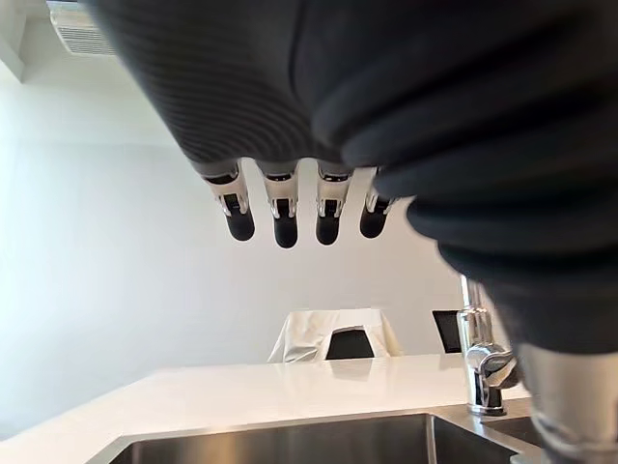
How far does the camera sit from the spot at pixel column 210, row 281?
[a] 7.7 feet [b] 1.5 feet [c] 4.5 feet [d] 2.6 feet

[c]

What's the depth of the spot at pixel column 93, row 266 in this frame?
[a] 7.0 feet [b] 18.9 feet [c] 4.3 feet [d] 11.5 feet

[c]

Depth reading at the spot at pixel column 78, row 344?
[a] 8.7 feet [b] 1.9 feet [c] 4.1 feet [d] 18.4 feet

[c]

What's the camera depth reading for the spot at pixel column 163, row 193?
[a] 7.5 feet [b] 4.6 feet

[b]

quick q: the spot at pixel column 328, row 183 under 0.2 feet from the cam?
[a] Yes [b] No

[b]

